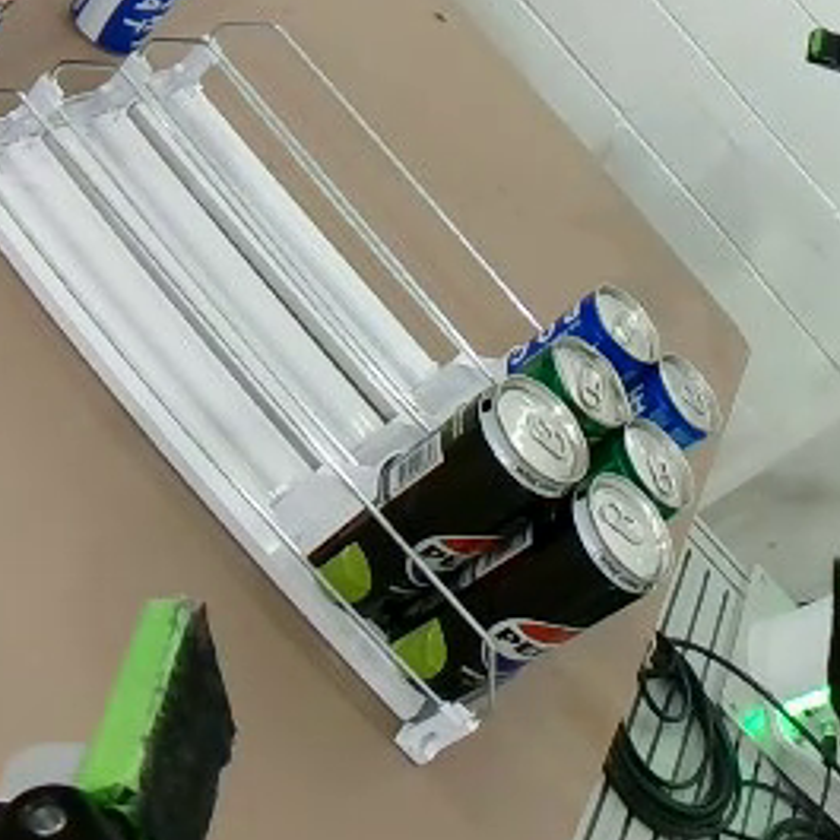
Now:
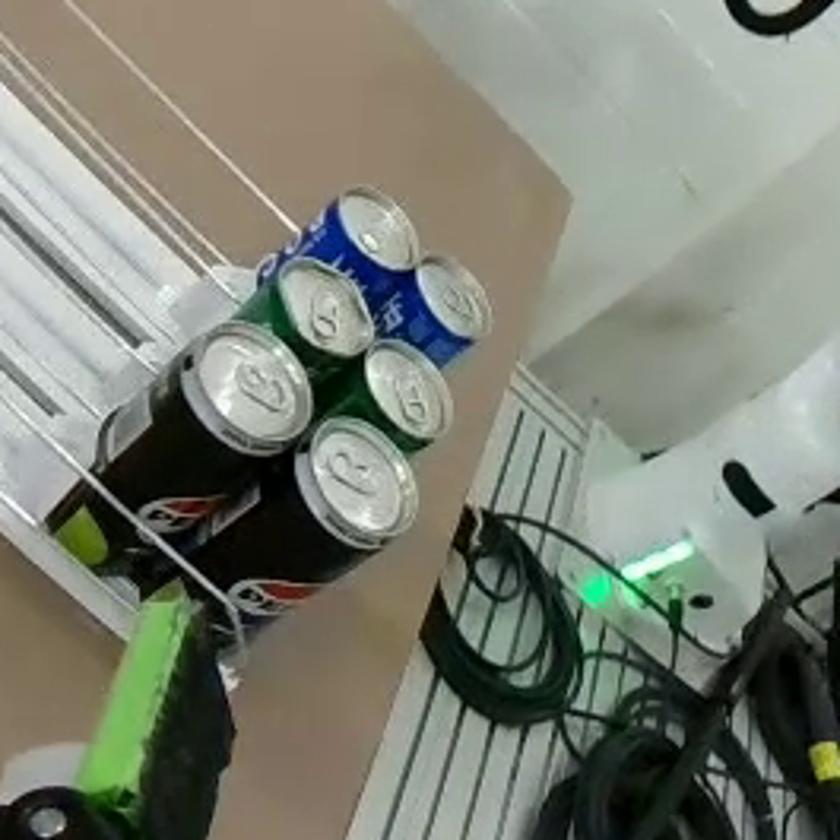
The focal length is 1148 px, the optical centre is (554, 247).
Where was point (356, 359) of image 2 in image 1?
[616, 430]
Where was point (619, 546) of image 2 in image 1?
[780, 681]
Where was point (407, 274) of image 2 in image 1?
[651, 367]
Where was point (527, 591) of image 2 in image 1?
[692, 715]
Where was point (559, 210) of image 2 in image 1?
[739, 360]
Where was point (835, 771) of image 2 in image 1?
out of view
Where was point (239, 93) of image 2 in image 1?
[466, 212]
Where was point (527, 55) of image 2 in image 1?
[686, 226]
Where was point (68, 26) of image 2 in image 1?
[318, 129]
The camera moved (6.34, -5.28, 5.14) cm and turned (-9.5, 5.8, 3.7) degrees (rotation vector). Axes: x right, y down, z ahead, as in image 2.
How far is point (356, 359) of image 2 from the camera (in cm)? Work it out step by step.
In image 1: (616, 430)
Lens distortion: small
Corrected for the turn = (616, 430) rotated by (9.5, -5.8, -3.7) degrees = (505, 237)
Disparity in x = 505 - 356 = 149 px
Pixels from centre = 505 - 554 = -49 px
Depth = (focal length * move right - pixels from centre * move ahead) / disparity = (1148 * 6.34 - (-49) * 5.14) / 149 = (7278.32 - (-251.86)) / 149 = 7530.18 / 149 = 50.5 cm
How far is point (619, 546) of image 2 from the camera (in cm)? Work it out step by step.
In image 1: (780, 681)
Lens distortion: too large to triangulate
Estimated depth ≈ 101.6 cm
